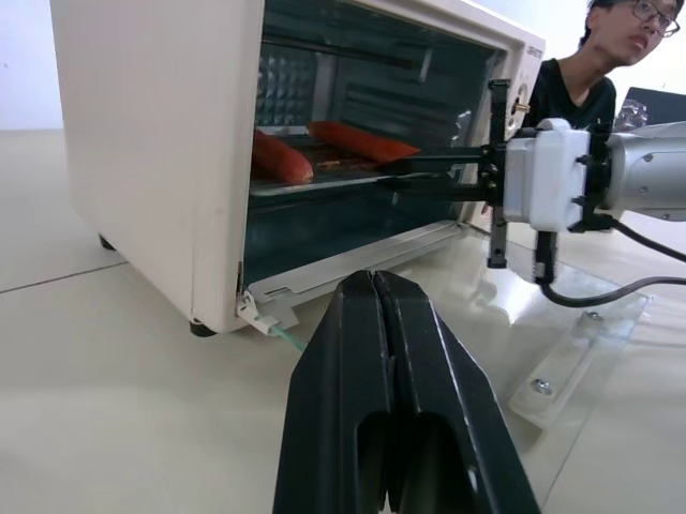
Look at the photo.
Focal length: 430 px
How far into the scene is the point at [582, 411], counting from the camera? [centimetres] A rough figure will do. The camera is 23 centimetres from the point at [582, 411].
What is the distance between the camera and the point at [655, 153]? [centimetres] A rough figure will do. About 23 centimetres.
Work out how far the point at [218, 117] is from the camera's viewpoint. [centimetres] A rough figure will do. It's 17 centimetres away.
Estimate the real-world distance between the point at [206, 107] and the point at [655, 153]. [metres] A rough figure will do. Somewhere around 0.24 metres.
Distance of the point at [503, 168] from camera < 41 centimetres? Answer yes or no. yes
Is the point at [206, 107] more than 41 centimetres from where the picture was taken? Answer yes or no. no
